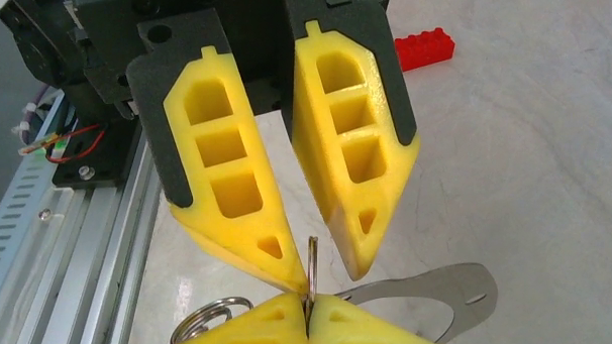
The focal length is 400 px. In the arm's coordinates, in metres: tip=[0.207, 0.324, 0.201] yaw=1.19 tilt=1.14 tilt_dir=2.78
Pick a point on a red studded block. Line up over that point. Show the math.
Red studded block: pixel (430, 46)
Where the gripper would land: below the image
Offset right in the image ≈ 0.127 m
Offset up in the image ≈ 0.335 m
Image right, in the arm's axes = (cos(yaw), sin(yaw)) = (cos(1.19), sin(1.19)) = (0.372, 0.928)
Image up, in the arm's axes = (-sin(yaw), cos(yaw)) = (-0.928, 0.372)
Move = offset right × image right + offset up × image up = 0.127 × (0.372, 0.928) + 0.335 × (-0.928, 0.372) = (-0.264, 0.242) m
New position = tip + move = (0.207, 0.324) + (-0.264, 0.242) = (-0.057, 0.566) m
Distance to move = √((-0.264)² + 0.242²) = 0.358 m
Lined up before moving (within 0.02 m)? 0.358 ≥ 0.02, so no
